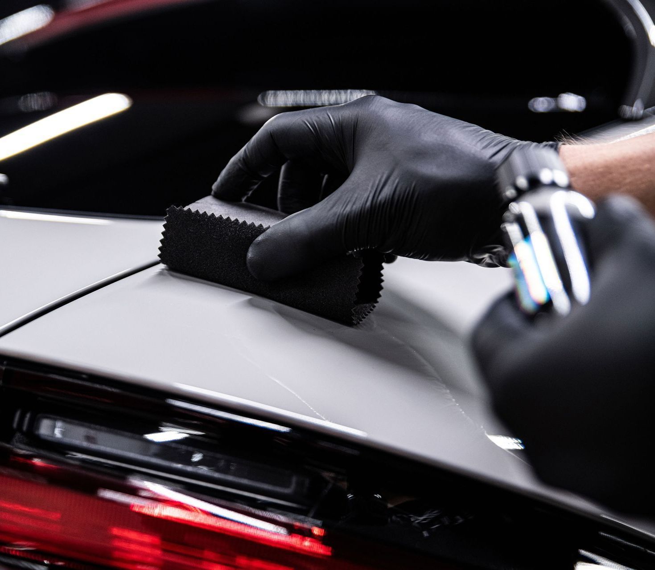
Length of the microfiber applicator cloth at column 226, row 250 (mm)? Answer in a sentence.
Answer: From one end to the other, the microfiber applicator cloth at column 226, row 250 is roughly 105 millimeters.
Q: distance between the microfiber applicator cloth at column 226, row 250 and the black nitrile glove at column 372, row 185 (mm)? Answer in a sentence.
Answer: The microfiber applicator cloth at column 226, row 250 and the black nitrile glove at column 372, row 185 are 77 millimeters apart.
